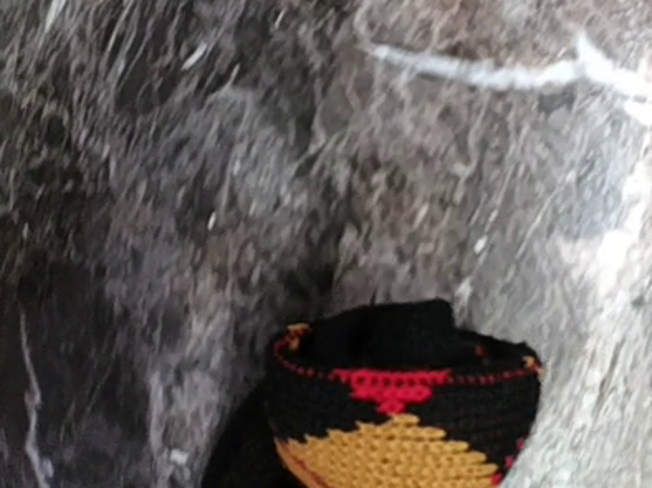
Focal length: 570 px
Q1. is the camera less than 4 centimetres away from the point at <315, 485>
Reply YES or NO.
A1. NO

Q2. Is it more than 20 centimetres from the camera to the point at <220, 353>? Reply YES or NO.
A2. NO

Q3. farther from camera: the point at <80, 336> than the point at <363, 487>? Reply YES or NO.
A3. YES

